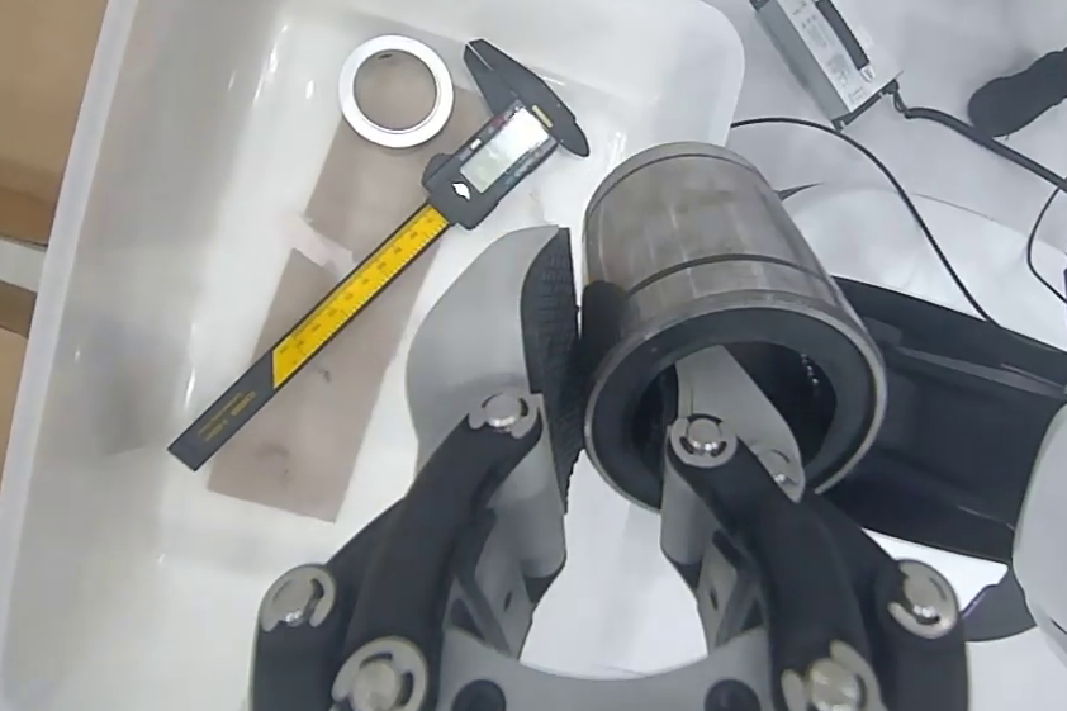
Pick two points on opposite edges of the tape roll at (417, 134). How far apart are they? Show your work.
Actual span ≈ 5.1 cm
Edges: (396, 36), (396, 148)
Span in pixels = 148 - 36 = 112 px
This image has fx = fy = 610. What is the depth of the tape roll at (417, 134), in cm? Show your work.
Distance from the camera = focal length × actual span / span in pixels = 610 × 5.1 / 112 = 27.8 cm
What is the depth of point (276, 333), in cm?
27.7
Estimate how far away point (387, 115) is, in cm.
28.0
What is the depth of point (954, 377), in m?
0.79
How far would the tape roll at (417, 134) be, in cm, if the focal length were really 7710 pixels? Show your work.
Distance from the camera = focal length × actual span / span in pixels = 7710 × 5.1 / 112 = 351.1 cm
